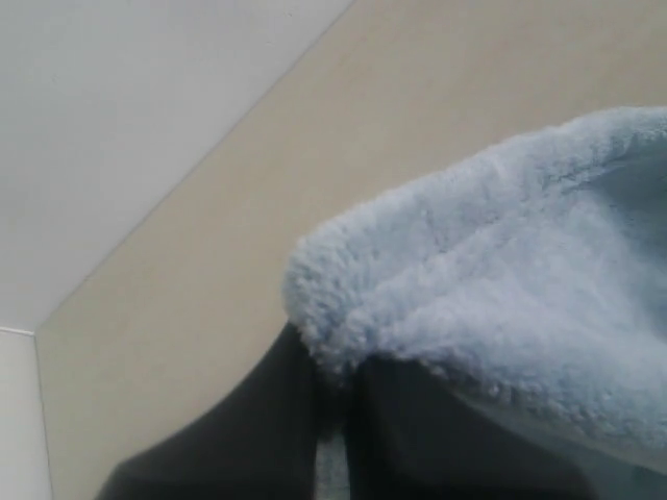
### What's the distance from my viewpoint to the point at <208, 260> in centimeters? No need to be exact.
About 57 centimeters.

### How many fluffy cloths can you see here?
One

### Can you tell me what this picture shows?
A dark gripper at the bottom of the view is up against a fluffy pale blue cloth, with a plain beige surface and a whitish area behind it.

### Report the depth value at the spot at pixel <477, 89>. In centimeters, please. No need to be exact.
About 44 centimeters.

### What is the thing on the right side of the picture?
A pale blue, fluffy cloth

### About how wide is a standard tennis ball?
A tennis ball is about 6.7 centimetres across.

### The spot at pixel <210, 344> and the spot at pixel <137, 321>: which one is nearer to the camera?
The spot at pixel <210, 344>.

